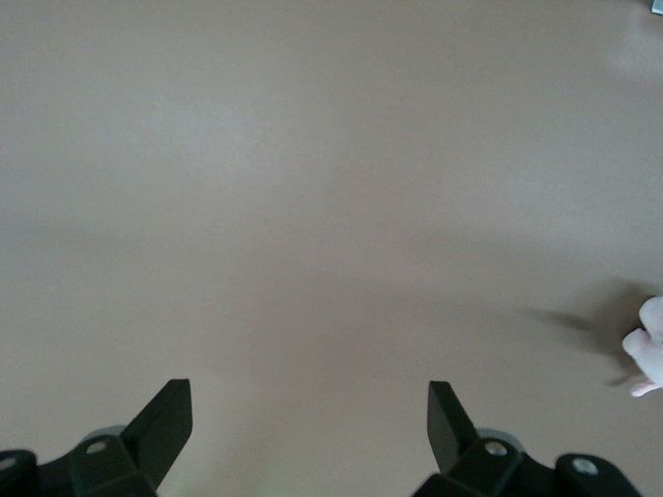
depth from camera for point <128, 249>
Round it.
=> 61 cm
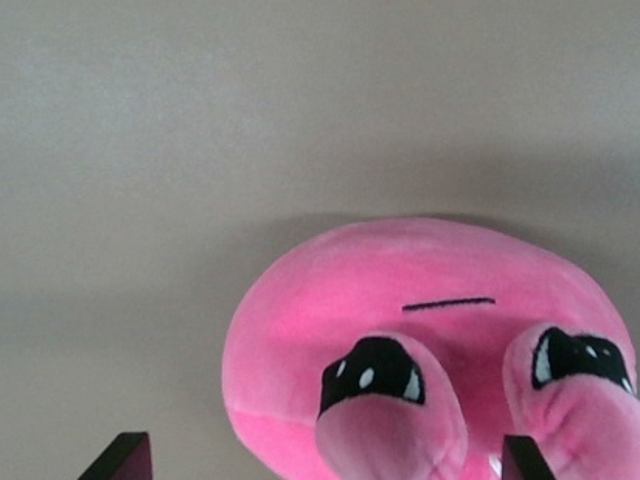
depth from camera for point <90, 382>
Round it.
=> 36 cm
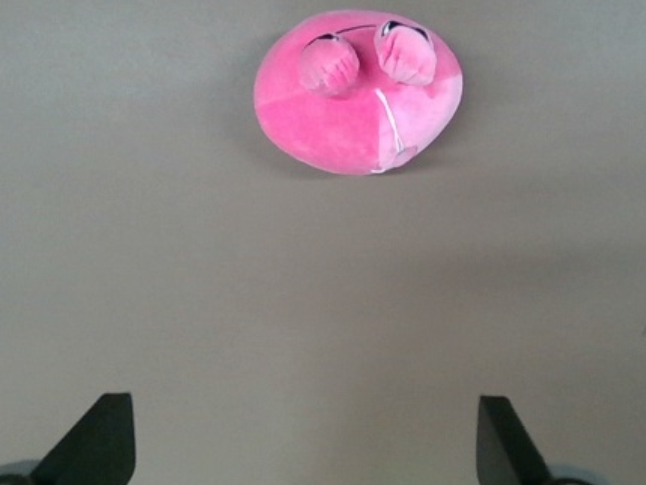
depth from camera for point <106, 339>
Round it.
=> 68 cm
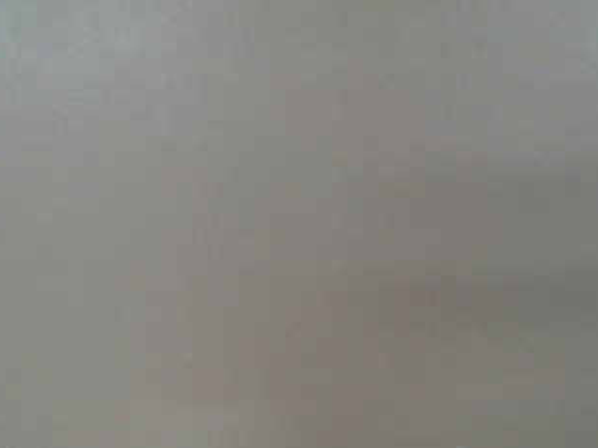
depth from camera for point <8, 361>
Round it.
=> 63 cm
